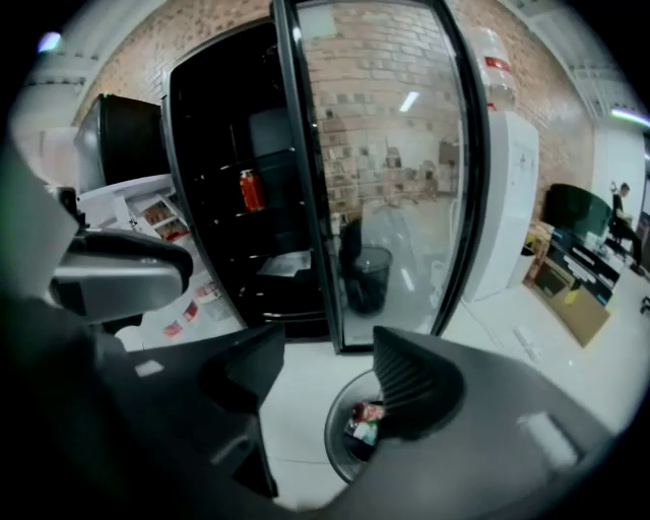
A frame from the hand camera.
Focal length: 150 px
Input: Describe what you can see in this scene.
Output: A gripper with two dark jaws is facing a tall black cabinet, like a fridge, whose glass door is standing open. The room has a pale floor and brick-patterned walls, with a white water dispenser to the right of the door. Further back on the right, a person in dark clothes can be seen near some boxes and equipment.
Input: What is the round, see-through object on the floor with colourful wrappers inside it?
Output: It looks like a waste bin with some rubbish in it.
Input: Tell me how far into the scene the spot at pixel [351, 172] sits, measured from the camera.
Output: roughly 10.5 in
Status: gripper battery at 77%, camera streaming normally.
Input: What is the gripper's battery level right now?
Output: It's at 77%.
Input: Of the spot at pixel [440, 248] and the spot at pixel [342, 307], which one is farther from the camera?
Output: the spot at pixel [342, 307]
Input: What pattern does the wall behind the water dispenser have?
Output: It has a brick pattern in tan and brownish tones.
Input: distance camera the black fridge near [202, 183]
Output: roughly 14.0 in
